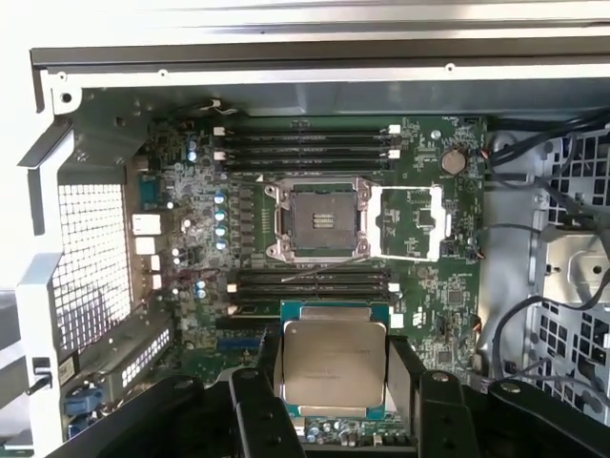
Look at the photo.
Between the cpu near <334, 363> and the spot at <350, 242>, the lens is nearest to the cpu near <334, 363>.
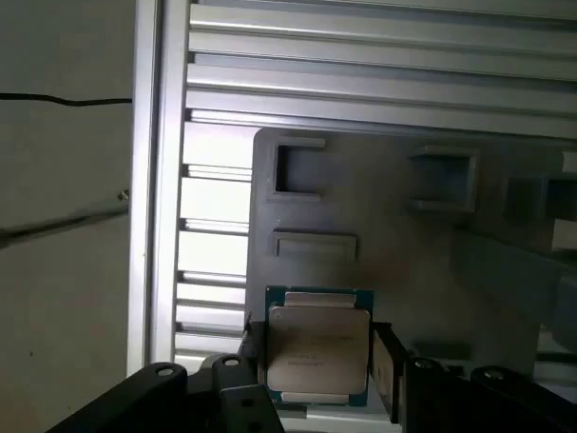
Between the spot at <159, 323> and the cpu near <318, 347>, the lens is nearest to the cpu near <318, 347>.
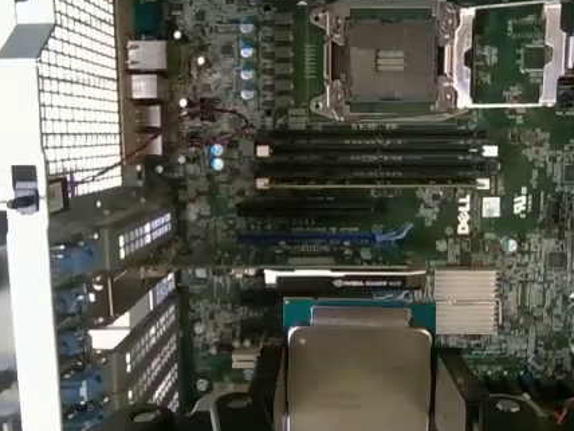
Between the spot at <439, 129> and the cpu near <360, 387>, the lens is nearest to the cpu near <360, 387>.
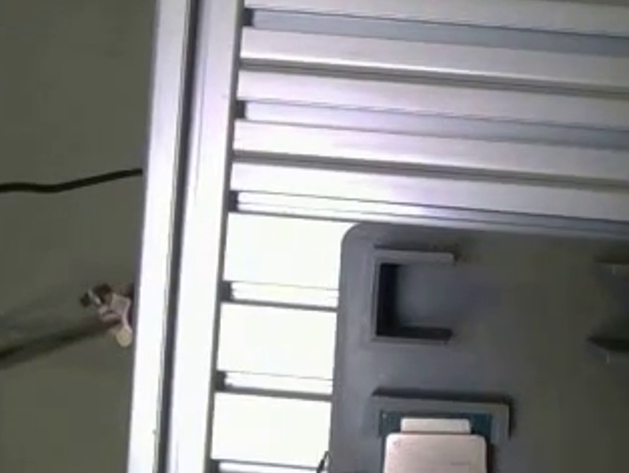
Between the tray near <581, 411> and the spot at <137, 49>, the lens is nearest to the tray near <581, 411>.
